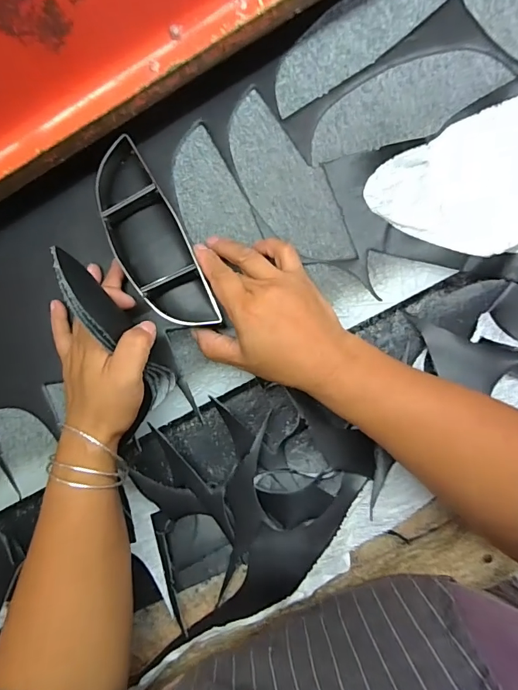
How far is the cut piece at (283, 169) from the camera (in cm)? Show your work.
Edges: (235, 107), (350, 258)
Physical span ~ 17.1 cm
Span in the image = sqrt((350 - 235)**2 + (258 - 107)**2) = 190 px
Focal length ~ 430 px
Distance from the camera = focal length * physical span / span in the image = 430 * 17.1 / 190 = 38.7 cm
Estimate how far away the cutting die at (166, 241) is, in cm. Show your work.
Edges: (120, 135), (216, 325)
Physical span ~ 18.5 cm
Span in the image = sqrt((216 - 120)**2 + (325 - 135)**2) = 213 px
Distance from the camera = focal length * physical span / span in the image = 430 * 18.5 / 213 = 37.3 cm
